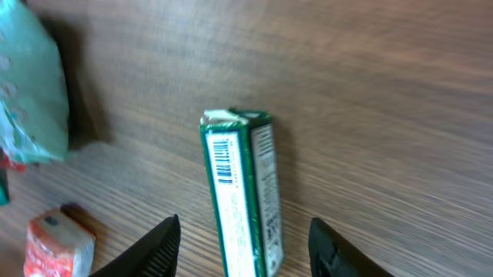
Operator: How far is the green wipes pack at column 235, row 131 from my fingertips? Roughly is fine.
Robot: 5 cm
